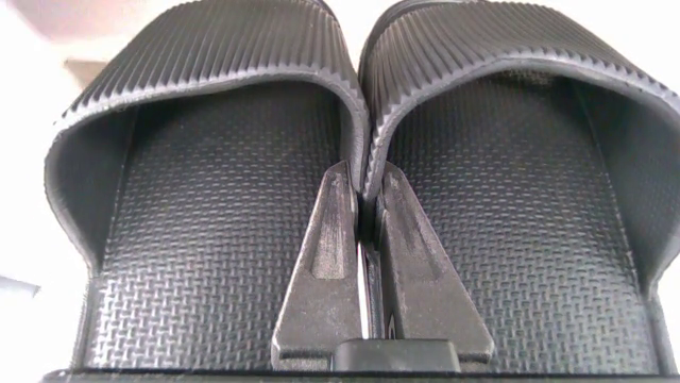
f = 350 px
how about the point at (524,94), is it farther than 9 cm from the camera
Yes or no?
yes

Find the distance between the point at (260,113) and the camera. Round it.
16 cm

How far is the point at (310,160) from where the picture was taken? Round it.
15 cm

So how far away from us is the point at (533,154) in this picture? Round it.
16 cm

